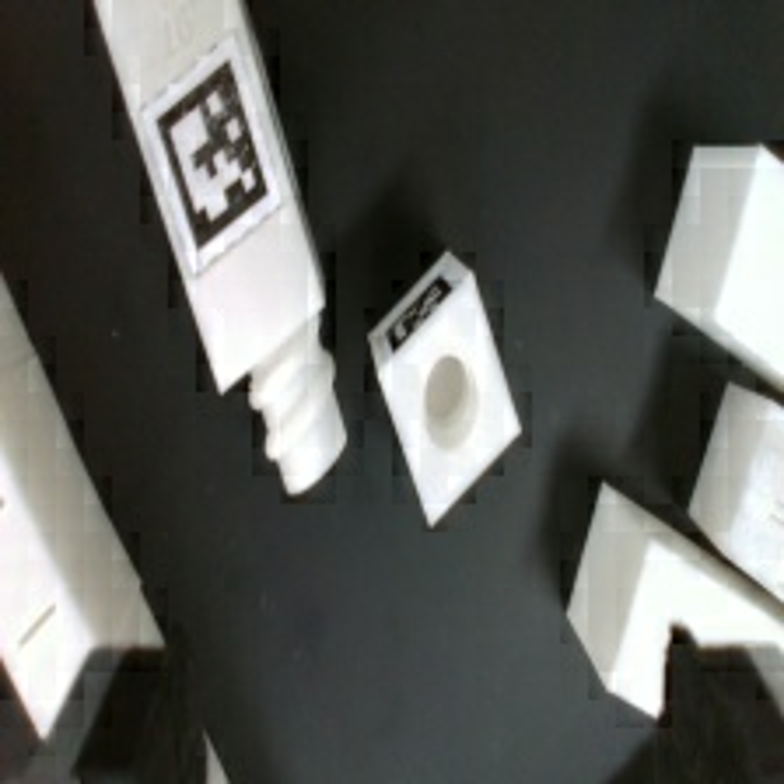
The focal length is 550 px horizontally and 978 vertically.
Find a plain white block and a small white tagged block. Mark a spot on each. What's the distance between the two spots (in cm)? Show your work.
Plain white block: pixel (638, 579), depth: about 17.0 cm
Small white tagged block: pixel (439, 372), depth: about 15.8 cm
Offset across the image: about 7.1 cm
Depth offset = 17.0 - 15.8 = 1.2 cm
Total distance = sqrt(offset across the image^2 + depth offset^2) = sqrt(7.1^2 + 1.2^2) = 7.2 cm
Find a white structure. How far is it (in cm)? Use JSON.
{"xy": [722, 271], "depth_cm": 16.6}
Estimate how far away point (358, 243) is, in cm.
17.5
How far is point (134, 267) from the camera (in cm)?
16.7
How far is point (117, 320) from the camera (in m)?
0.168
